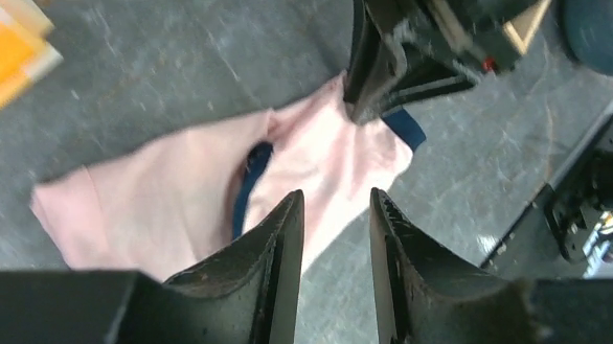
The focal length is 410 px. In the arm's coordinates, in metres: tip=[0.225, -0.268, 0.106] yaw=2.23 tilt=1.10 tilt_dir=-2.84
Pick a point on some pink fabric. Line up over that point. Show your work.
Pink fabric: pixel (150, 211)
Going straight down, the gripper lands at: (250, 198)
Error right in the picture ≈ -0.048 m
Error up in the picture ≈ -0.005 m
Picture right, in the arm's axes = (cos(yaw), sin(yaw)) = (cos(2.23), sin(2.23)) = (-0.612, 0.790)
Picture up, in the arm's axes = (-sin(yaw), cos(yaw)) = (-0.790, -0.612)
Move = error right * picture right + error up * picture up = -0.048 * (-0.612, 0.790) + (-0.005) * (-0.790, -0.612) = (0.033, -0.035) m
New position = tip + move = (0.225, -0.268) + (0.033, -0.035) = (0.258, -0.303) m
Distance to move = sqrt(0.033^2 + (-0.035)^2) = 0.048 m
Lined up to begin with (within 0.02 m)? 0.048 >= 0.02, so no
